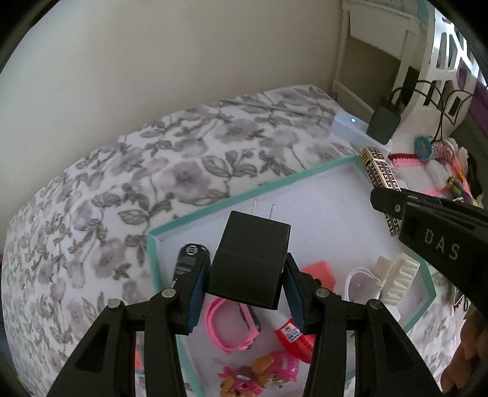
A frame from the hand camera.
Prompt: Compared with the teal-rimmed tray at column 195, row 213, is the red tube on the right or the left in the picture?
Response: right

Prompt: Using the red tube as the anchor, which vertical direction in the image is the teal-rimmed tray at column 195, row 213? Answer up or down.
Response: up

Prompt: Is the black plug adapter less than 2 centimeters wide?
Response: no

